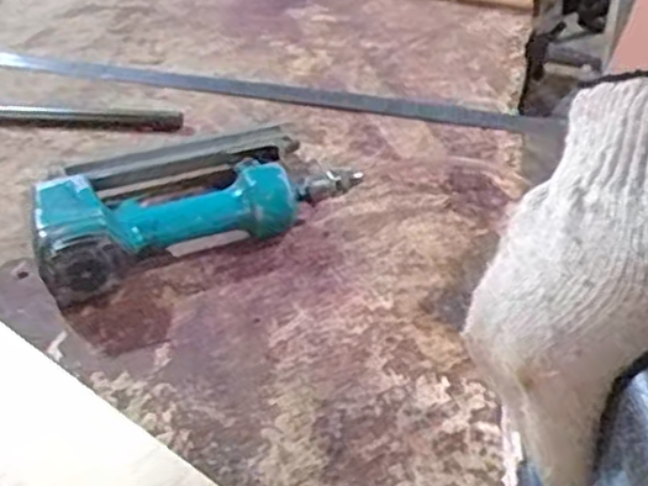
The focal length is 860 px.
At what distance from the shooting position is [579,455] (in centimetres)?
28.3

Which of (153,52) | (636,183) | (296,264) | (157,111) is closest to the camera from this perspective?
(636,183)

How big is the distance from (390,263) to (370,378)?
0.389ft

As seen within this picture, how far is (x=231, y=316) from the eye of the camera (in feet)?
2.025

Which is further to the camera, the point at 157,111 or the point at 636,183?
the point at 157,111

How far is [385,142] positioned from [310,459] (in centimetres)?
36.1

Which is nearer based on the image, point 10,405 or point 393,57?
point 10,405

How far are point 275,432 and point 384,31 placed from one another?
0.571m

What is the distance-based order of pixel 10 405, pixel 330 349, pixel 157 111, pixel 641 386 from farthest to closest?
1. pixel 157 111
2. pixel 330 349
3. pixel 10 405
4. pixel 641 386

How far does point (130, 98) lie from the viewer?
88.1 cm

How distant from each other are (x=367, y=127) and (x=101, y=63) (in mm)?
328

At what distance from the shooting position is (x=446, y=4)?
1.029 m

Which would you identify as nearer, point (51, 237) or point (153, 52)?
point (51, 237)

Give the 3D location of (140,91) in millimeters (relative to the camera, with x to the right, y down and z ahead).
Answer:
(-192, -158, 894)

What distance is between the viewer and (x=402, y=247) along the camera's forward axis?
2.195ft

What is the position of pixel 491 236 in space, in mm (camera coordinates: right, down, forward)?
(130, -5, 677)

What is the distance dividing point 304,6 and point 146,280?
50.7 cm

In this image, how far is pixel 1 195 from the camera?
2.478 ft

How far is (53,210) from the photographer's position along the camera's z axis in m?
0.626

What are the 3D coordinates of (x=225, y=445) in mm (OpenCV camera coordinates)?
(-60, 124, 525)

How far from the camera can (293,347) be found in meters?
0.590

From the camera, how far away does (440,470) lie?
50.6cm

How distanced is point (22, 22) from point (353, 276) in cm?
65.0
